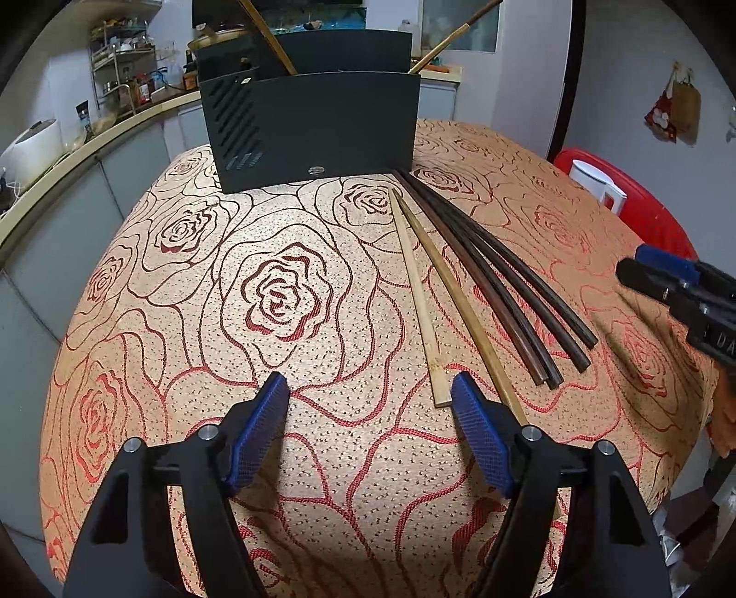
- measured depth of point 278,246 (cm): 20
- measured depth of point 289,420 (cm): 12
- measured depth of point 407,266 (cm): 18
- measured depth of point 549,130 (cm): 78
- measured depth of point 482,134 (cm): 45
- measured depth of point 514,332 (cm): 14
